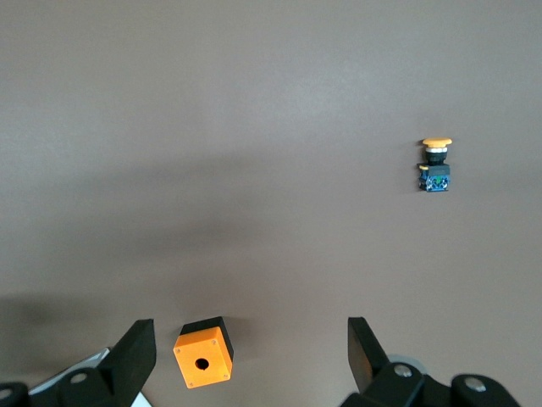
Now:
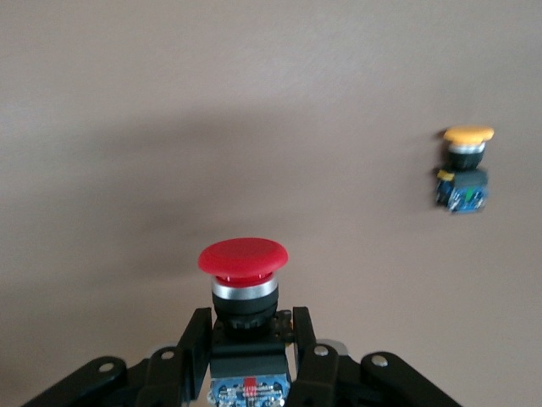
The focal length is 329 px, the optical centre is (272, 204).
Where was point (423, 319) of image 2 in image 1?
[412, 271]
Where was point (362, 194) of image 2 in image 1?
[370, 179]
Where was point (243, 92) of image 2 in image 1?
[298, 112]
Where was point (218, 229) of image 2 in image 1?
[276, 199]
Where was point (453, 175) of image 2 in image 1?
[427, 168]
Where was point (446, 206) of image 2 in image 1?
[425, 188]
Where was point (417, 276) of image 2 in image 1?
[408, 239]
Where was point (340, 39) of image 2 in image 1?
[357, 83]
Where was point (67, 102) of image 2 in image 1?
[192, 114]
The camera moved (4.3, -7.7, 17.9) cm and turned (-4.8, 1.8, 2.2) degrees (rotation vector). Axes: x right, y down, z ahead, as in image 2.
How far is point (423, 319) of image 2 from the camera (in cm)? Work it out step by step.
Match in image 1: (412, 271)
Lens distortion: small
Without the rotation = (412, 271) rotated by (4.8, -1.8, -2.2) degrees = (400, 237)
Disparity in y = 237 - 319 = -82 px
Pixels from centre = 237 - 204 = 33 px
Depth = (focal length * move down - pixels from centre * move ahead) / disparity = (329 * (-7.7) - 33 * 17.9) / (-82) = (-2533.3 - 590.7) / (-82) = -3124 / (-82) = 38.1 cm
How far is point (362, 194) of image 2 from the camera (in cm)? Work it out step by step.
Match in image 1: (370, 179)
Lens distortion: small
Without the rotation = (370, 179) rotated by (4.8, -1.8, -2.2) degrees = (358, 148)
Disparity in y = 148 - 194 = -46 px
Pixels from centre = 148 - 204 = -56 px
Depth = (focal length * move down - pixels from centre * move ahead) / disparity = (329 * (-7.7) - (-56) * 17.9) / (-46) = (-2533.3 - (-1002.4)) / (-46) = -1530.9 / (-46) = 33.3 cm
